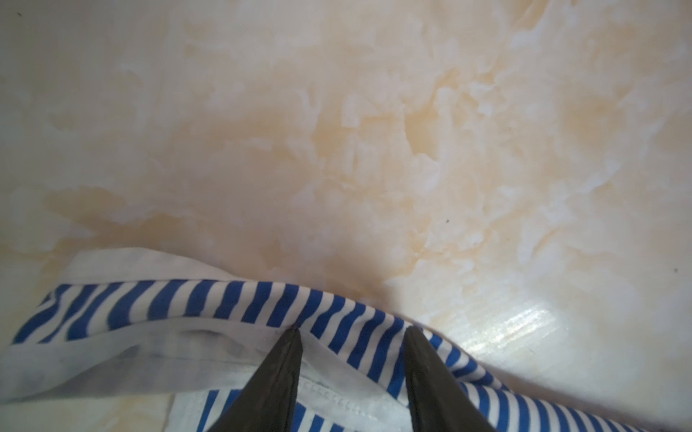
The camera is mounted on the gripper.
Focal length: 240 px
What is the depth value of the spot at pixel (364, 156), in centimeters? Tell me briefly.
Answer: In camera coordinates, the spot at pixel (364, 156) has a depth of 10.0 cm.
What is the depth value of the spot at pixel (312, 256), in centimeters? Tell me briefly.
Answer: In camera coordinates, the spot at pixel (312, 256) has a depth of 10.3 cm.
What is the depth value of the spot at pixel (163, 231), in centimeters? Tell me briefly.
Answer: In camera coordinates, the spot at pixel (163, 231) has a depth of 9.9 cm.
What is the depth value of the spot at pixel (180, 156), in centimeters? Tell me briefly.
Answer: In camera coordinates, the spot at pixel (180, 156) has a depth of 9.7 cm.
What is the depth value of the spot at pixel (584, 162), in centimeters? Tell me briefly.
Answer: In camera coordinates, the spot at pixel (584, 162) has a depth of 10.5 cm.
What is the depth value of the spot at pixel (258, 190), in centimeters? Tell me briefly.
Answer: In camera coordinates, the spot at pixel (258, 190) has a depth of 10.0 cm.
